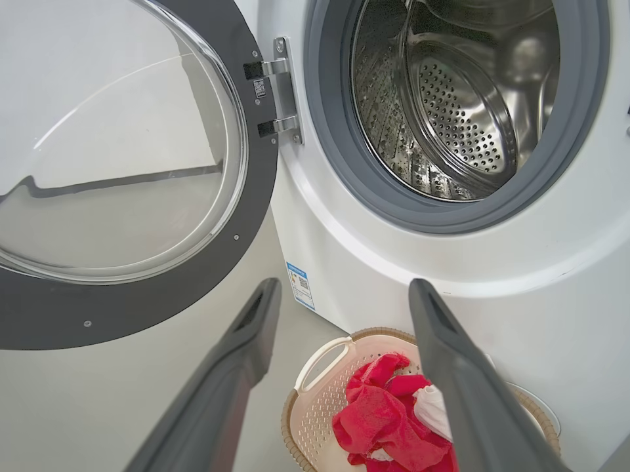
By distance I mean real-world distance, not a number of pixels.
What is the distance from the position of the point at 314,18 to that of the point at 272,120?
0.475 feet

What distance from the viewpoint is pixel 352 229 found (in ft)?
1.74

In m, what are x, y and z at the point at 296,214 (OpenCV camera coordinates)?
(-0.035, -0.040, 0.605)

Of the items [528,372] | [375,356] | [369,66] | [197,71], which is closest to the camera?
[528,372]

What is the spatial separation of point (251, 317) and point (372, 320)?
20.38 inches

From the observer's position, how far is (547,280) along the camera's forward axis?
1.018ft

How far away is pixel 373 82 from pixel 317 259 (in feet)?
1.33

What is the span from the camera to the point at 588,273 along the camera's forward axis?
10.85 inches

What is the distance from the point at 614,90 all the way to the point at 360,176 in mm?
305

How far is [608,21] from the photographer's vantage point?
221 mm

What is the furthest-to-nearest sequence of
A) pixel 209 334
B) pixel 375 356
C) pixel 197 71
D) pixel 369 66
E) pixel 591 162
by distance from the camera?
pixel 209 334 > pixel 369 66 > pixel 375 356 > pixel 197 71 > pixel 591 162

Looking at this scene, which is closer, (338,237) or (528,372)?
(528,372)

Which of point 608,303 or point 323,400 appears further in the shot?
point 323,400

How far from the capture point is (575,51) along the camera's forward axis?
9.45 inches

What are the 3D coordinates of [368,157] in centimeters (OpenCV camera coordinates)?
(8.6, -12.7, 52.7)

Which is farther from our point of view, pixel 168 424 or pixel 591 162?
pixel 591 162

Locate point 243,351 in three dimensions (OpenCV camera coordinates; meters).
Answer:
(-0.018, 0.029, 0.080)

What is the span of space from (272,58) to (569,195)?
0.43 metres

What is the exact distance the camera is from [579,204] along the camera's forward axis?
10.99 inches

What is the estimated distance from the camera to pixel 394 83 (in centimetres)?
74.9

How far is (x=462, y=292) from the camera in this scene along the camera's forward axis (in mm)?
398

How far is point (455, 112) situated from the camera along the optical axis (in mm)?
712

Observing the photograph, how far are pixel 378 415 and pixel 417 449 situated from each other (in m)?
0.07
